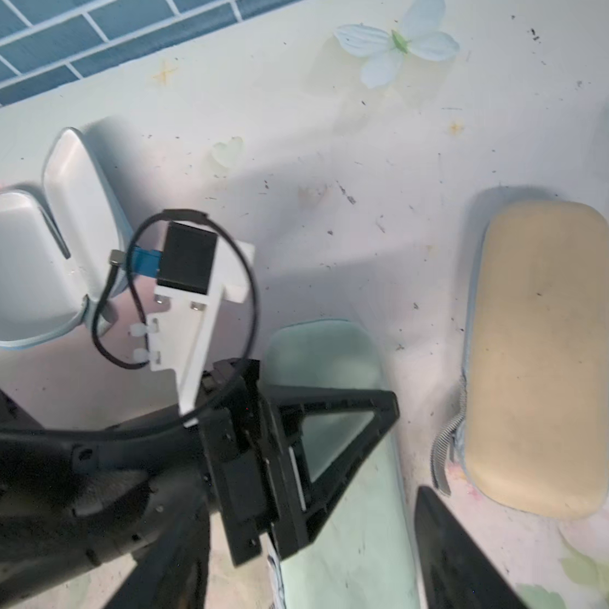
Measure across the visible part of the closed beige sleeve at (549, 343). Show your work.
True size: about 17.6 cm
Edge pixels: (513, 508), (580, 203)
Size in pixels = sqrt((580 - 513)^2 + (508 - 203)^2) = 312 px
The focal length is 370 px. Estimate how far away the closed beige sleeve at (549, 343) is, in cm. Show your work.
Distance = focal length * true size / size in pixels = 370 * 17.6 / 312 = 20.9 cm
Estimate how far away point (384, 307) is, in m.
0.289
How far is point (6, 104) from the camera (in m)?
0.504
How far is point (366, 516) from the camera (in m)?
0.251
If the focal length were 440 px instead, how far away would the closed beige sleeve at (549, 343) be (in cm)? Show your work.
Distance = focal length * true size / size in pixels = 440 * 17.6 / 312 = 24.8 cm
